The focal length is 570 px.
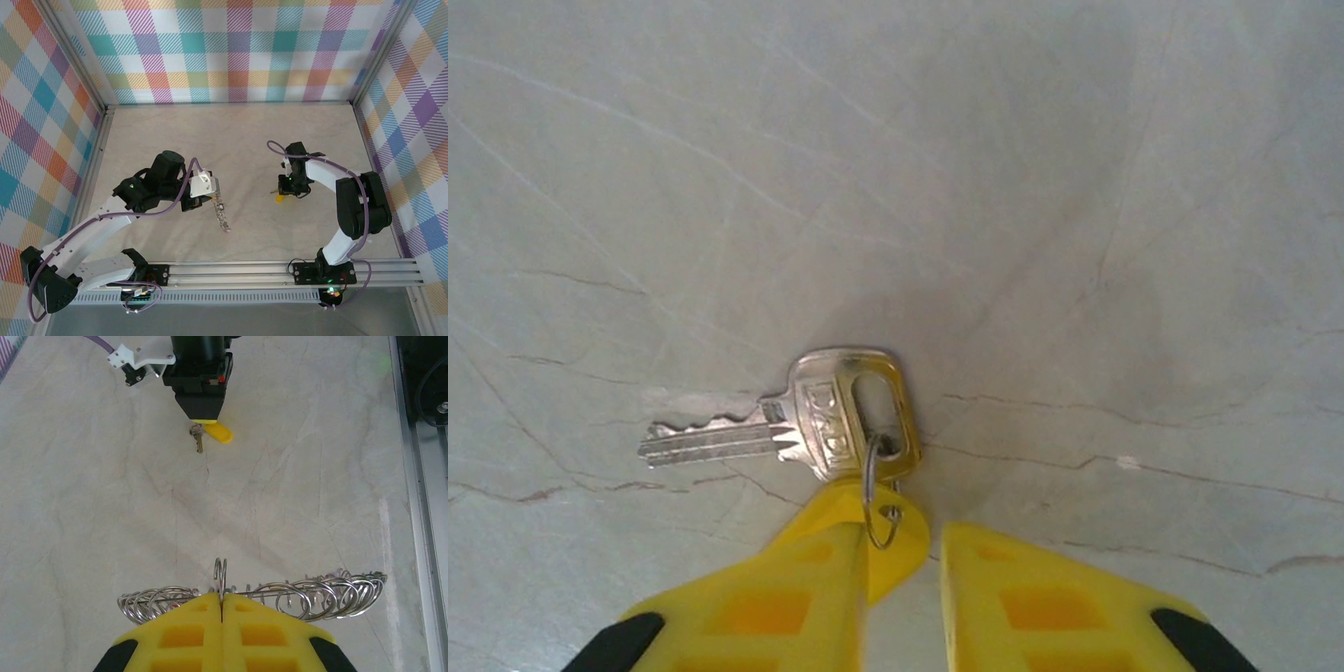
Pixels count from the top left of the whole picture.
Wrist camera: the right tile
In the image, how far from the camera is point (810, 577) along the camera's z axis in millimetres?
72

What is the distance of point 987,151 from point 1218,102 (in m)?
0.029

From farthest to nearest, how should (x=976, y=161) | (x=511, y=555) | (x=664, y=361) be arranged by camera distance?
(x=511, y=555) → (x=664, y=361) → (x=976, y=161)

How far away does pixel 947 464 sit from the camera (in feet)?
0.314

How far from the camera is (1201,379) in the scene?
0.273ft

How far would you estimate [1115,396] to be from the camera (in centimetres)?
8.6

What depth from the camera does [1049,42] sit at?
0.072 m

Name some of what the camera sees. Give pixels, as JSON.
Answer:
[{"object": "small ring", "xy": [882, 495]}]

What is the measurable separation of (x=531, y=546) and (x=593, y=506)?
2.2 cm

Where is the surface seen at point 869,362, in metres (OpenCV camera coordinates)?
(-0.004, 0.004, 0.091)

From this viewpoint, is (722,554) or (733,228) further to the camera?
(722,554)

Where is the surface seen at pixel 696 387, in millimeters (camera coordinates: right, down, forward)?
(-35, 9, 99)

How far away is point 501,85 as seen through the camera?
0.086 metres

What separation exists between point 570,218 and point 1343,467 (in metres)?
0.125

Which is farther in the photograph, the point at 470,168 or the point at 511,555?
the point at 511,555

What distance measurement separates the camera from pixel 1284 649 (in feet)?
0.317

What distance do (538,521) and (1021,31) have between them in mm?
128

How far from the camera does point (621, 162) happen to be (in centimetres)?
8.7
